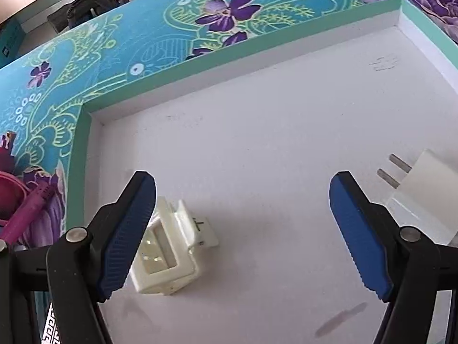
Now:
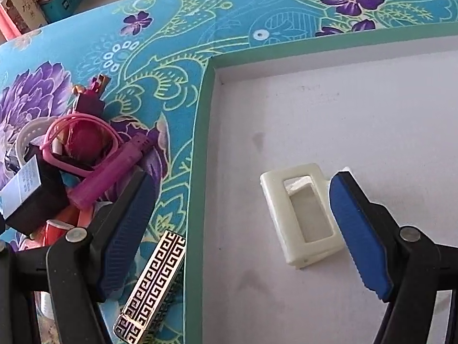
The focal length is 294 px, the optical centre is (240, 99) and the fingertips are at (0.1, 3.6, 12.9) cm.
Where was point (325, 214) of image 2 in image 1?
[170, 246]
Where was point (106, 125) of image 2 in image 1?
[13, 178]
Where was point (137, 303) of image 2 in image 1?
[50, 330]
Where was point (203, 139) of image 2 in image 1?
[77, 184]
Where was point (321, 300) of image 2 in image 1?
[194, 323]
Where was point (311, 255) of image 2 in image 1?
[167, 284]
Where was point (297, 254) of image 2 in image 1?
[145, 285]
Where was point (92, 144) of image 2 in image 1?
[7, 196]
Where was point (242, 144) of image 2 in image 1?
[117, 181]
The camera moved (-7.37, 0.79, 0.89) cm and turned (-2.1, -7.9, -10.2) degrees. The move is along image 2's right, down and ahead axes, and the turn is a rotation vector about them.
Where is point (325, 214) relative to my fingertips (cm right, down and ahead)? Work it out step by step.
Match in image 1: (170, 246)
Lens distortion: too large to triangulate
Estimated depth ≈ 13.9 cm
Right of the camera ≈ 4.4 cm
Down from the camera ≈ 5.9 cm
Offset = (right, down, depth) - fingertips = (4.4, 5.9, 13.9) - (0.1, 3.6, 12.9) = (4.3, 2.3, 1.0) cm
Would closing now pinch that exact spot? no
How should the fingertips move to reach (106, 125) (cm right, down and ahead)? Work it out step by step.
Match in image 1: (13, 178)
Lens distortion: too large to triangulate
Estimated depth ≈ 21.2 cm
Right of the camera ≈ -10.5 cm
Down from the camera ≈ 2.0 cm
Offset = (right, down, depth) - fingertips = (-10.5, 2.0, 21.2) - (0.1, 3.6, 12.9) = (-10.6, -1.6, 8.3) cm
Would closing now pinch that exact spot? no
